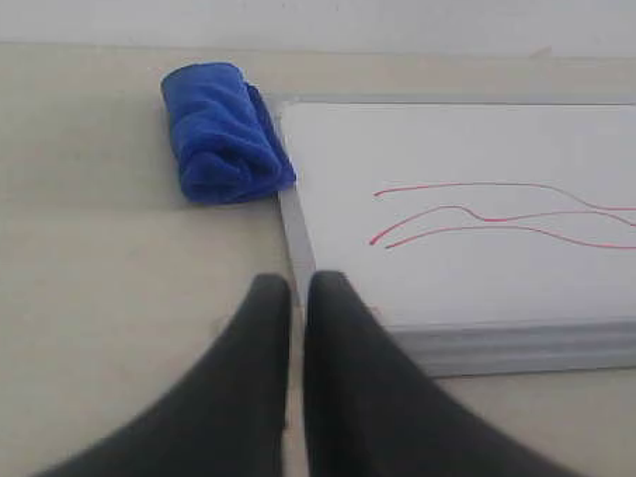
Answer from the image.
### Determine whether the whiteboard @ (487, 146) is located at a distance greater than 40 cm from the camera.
Yes.

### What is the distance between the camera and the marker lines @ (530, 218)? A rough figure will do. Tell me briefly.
From where the picture was taken, the marker lines @ (530, 218) is about 48 cm away.

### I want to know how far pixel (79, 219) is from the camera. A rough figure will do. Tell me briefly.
The camera sees pixel (79, 219) at a depth of 44 cm.

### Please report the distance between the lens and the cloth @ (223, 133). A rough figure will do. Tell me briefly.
The cloth @ (223, 133) lies at roughly 45 cm from the camera.

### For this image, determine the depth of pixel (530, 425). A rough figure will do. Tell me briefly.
The distance between the lens and pixel (530, 425) is 34 cm.

